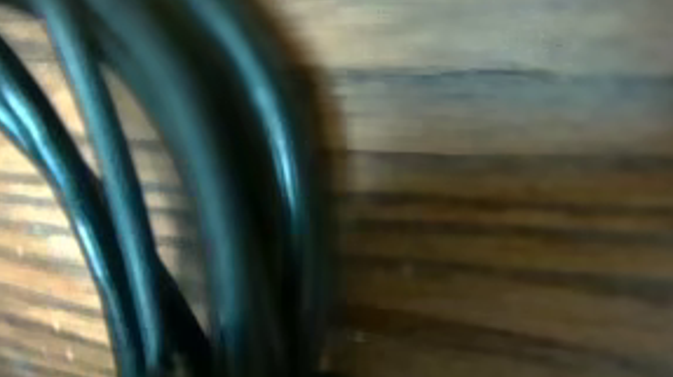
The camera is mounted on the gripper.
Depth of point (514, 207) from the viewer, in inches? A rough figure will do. ~3 inches.
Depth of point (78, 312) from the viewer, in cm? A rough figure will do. ~12 centimetres.
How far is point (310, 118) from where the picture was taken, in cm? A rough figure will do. ~9 centimetres.
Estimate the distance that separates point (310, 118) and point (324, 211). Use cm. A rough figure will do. ~1 centimetre.
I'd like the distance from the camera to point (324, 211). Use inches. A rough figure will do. ~4 inches.
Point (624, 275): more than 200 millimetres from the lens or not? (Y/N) N.
